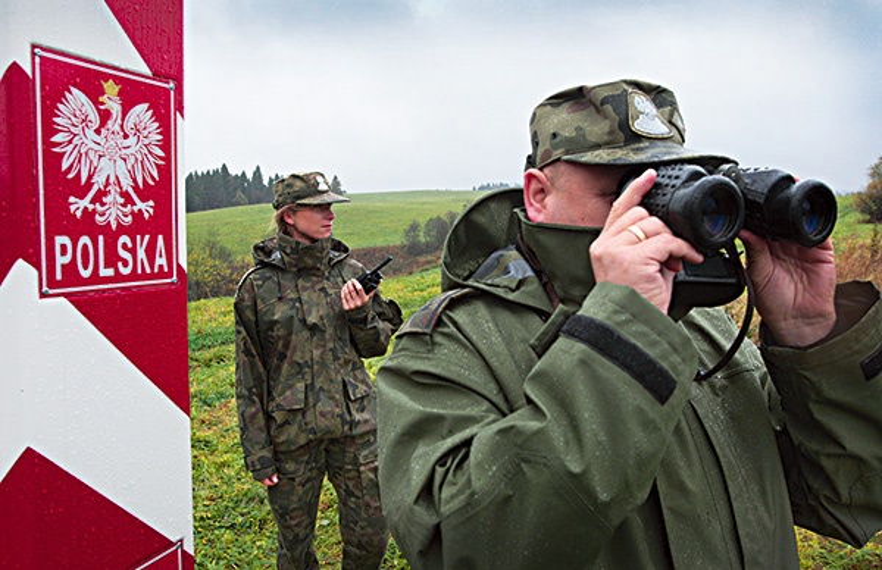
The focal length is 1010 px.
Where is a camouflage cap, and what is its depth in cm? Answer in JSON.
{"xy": [612, 127], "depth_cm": 119.5}
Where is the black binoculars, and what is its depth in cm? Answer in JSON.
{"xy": [728, 215], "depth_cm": 113.2}
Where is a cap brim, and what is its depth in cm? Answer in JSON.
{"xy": [646, 154], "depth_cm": 117.1}
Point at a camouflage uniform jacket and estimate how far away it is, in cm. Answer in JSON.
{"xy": [305, 351], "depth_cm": 243.4}
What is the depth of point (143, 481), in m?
1.242
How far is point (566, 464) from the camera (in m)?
1.065
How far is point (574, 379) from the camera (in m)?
1.083
